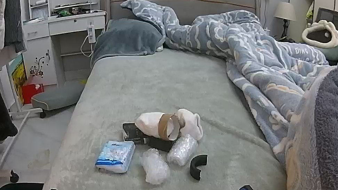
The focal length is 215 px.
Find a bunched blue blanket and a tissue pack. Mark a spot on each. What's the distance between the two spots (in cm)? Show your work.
Bunched blue blanket: at (325, 108), depth: about 21.9 cm
Tissue pack: at (115, 156), depth: about 37.4 cm
Gap across the image: about 30.9 cm
Depth gap = 37.4 - 21.9 = 15.5 cm
Straight-line distance = sqrt(gap across the image^2 + depth gap^2) = sqrt(30.9^2 + 15.5^2) = 34.6 cm
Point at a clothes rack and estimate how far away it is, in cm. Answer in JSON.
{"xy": [23, 131], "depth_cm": 128.8}
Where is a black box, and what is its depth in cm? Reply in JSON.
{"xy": [131, 131], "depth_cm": 45.1}
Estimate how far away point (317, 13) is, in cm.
149.6
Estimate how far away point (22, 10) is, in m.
1.516
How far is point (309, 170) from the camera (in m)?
0.212
